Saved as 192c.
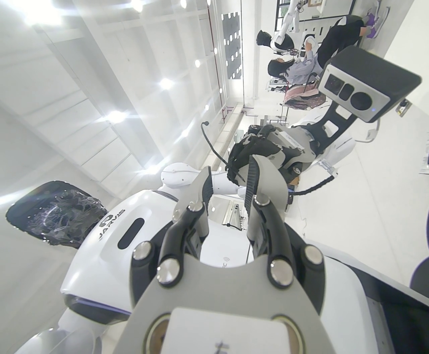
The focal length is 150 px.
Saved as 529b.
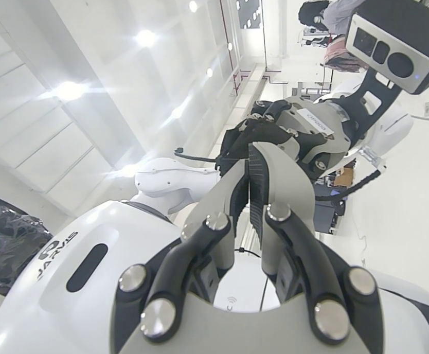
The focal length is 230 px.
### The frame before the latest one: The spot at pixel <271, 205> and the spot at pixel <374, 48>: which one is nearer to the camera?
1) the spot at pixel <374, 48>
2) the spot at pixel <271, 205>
2

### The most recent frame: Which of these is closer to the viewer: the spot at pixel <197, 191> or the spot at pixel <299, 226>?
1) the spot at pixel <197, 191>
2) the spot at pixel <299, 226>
2

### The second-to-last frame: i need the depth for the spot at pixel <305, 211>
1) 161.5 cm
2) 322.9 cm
2

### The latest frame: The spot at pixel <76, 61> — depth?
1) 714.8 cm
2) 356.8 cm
2

